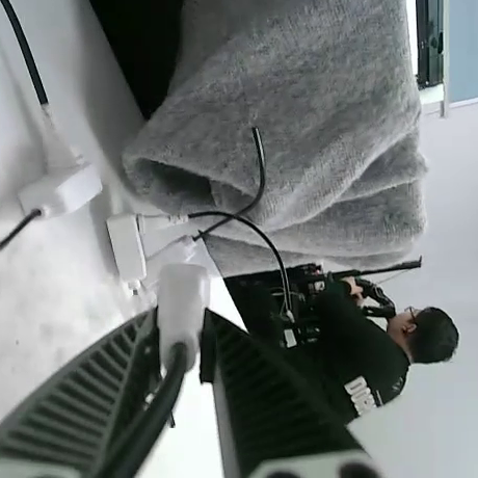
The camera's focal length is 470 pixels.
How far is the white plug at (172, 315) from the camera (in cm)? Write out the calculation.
Actual span: about 1.2 cm
Endpoints: (156, 315), (202, 317)
Span in the image = sqrt((202 - 156)^2 + (317 - 315)^2) = 46 px
Depth = focal length * actual span / span in the image = 470 * 1.2 / 46 = 12.3 cm
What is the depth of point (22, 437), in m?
0.082
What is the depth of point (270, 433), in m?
0.086
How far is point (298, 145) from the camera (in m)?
0.303
